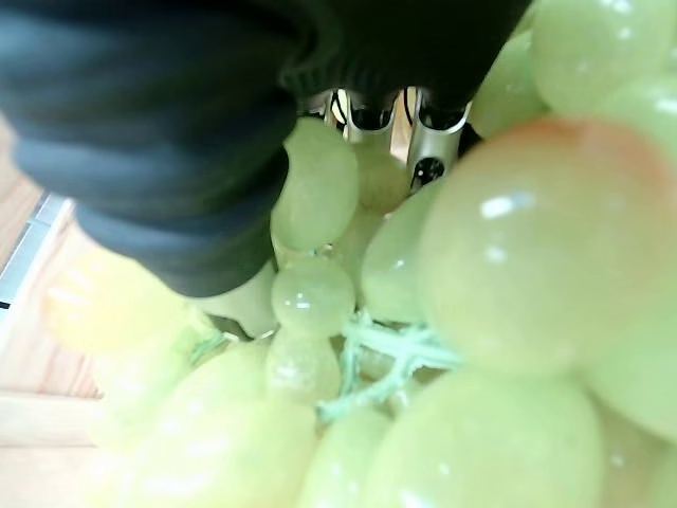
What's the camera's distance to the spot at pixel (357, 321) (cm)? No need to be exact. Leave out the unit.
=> 9
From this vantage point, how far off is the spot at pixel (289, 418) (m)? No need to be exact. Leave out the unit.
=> 0.08
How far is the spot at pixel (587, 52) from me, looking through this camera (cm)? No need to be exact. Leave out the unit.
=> 7
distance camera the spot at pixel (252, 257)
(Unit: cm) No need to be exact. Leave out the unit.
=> 7
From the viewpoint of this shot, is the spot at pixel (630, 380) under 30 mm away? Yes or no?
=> no
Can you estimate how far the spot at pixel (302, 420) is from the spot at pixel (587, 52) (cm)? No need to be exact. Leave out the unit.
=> 11
